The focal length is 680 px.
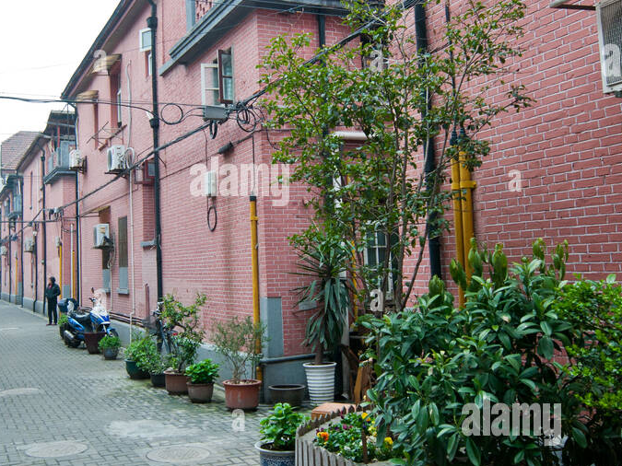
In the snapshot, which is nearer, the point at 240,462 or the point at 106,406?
the point at 240,462

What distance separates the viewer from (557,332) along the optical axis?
3.70m

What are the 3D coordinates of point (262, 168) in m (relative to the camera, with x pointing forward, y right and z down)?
(10.13, -0.75, -0.97)

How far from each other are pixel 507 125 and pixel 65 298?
1873 centimetres

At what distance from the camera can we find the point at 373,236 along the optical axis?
6509mm

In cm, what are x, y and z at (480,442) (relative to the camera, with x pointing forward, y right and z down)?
(370, 88, 110)

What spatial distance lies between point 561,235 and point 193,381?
20.8 ft

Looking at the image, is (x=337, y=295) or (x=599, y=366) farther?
(x=337, y=295)

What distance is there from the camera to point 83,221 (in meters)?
20.5

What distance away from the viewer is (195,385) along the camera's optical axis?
1016 centimetres

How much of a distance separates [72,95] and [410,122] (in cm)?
1741

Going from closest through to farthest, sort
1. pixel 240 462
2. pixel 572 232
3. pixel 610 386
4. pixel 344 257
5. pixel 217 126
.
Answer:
1. pixel 610 386
2. pixel 572 232
3. pixel 240 462
4. pixel 344 257
5. pixel 217 126

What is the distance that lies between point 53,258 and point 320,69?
22099mm

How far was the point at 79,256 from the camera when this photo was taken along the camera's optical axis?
69.1 ft

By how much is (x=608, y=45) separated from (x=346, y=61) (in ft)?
8.00

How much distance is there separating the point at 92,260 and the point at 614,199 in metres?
16.6

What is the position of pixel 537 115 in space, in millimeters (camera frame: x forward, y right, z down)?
(5829, 1850, -973)

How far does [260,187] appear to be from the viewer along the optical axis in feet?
33.2

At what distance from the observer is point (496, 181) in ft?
20.4

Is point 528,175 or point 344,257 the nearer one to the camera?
point 528,175

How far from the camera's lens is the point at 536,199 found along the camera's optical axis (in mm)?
5841

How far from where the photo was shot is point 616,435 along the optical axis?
150 inches

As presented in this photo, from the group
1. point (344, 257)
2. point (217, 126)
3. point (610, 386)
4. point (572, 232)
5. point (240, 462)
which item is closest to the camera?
point (610, 386)
